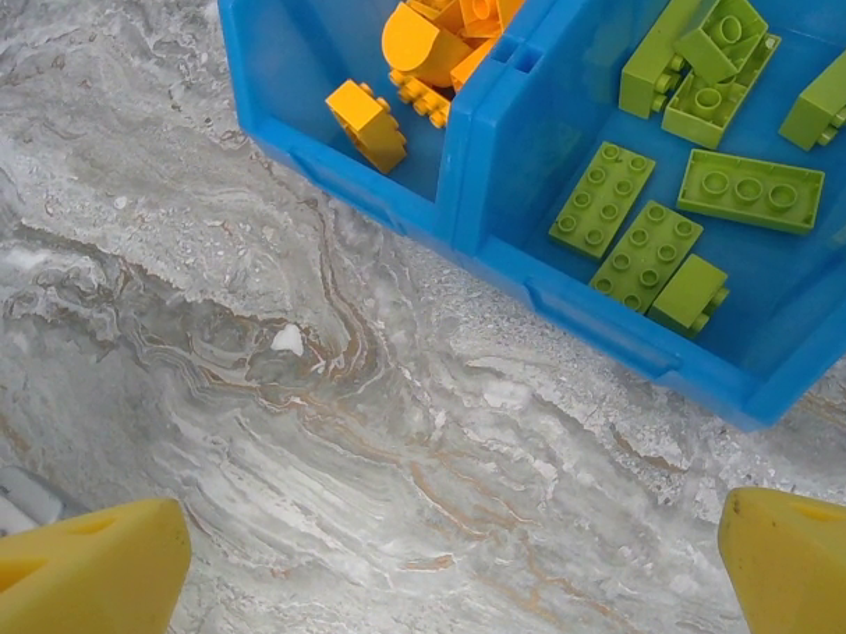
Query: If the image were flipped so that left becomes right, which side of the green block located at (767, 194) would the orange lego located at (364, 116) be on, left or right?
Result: right
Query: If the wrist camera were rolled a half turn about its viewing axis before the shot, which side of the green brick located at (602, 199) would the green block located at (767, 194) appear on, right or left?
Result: left
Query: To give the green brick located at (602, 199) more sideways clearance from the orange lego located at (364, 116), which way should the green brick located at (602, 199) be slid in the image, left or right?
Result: right
